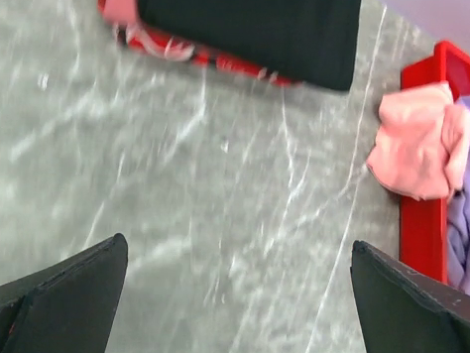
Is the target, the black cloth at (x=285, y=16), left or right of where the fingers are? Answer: Right.
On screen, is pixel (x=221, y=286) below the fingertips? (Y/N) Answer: Y.
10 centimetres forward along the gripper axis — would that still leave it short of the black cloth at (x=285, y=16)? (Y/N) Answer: Y.
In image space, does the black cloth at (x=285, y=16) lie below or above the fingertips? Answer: Above.
